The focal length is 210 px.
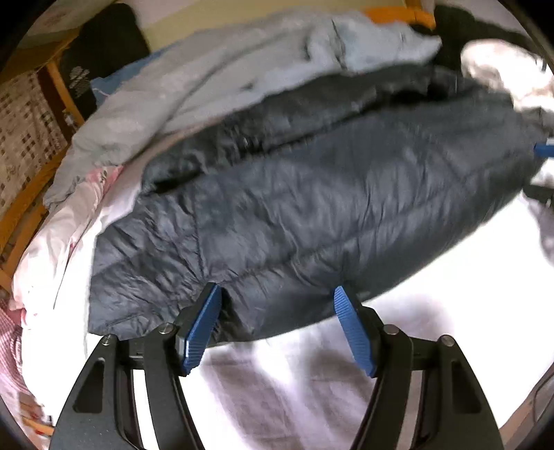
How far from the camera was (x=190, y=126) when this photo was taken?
1.751 ft

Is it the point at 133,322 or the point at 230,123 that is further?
the point at 230,123

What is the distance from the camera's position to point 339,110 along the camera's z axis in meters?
0.211

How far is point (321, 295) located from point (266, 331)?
0.125 ft

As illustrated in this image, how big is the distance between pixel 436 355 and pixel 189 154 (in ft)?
0.956

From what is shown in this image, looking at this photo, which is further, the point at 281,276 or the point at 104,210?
the point at 104,210

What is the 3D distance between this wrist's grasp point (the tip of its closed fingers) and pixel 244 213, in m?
0.050

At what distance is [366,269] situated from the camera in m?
0.115

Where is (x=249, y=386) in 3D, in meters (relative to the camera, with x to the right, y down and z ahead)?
(-0.016, 0.092, 0.102)

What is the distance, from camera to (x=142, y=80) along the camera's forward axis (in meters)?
0.463

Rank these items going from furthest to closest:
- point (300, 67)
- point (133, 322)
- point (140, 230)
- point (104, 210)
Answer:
point (300, 67)
point (104, 210)
point (140, 230)
point (133, 322)

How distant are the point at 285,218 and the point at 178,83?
593 mm

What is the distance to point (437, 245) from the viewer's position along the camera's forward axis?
11.3cm

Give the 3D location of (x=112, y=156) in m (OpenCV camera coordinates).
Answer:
(-0.537, -0.246, 0.512)

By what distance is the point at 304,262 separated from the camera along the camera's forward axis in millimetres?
115

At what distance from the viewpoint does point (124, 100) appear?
460 mm

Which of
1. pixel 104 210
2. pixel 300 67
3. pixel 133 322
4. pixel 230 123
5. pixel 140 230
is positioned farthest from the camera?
pixel 300 67

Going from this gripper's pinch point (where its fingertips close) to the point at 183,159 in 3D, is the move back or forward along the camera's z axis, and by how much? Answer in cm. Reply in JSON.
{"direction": "forward", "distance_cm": 10.6}

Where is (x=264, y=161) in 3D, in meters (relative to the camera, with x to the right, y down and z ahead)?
(-0.009, -0.053, 0.155)

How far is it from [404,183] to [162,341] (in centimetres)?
15.6

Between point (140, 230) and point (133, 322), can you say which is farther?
point (140, 230)

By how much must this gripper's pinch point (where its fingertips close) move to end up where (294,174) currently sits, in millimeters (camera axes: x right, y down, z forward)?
(13, -73, 9)

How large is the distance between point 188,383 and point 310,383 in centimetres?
8.2

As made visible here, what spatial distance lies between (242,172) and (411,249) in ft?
0.426

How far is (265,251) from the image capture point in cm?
12.0

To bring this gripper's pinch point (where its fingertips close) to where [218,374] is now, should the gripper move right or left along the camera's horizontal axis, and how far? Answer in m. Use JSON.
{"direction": "left", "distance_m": 0.036}

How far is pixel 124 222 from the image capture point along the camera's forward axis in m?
0.150
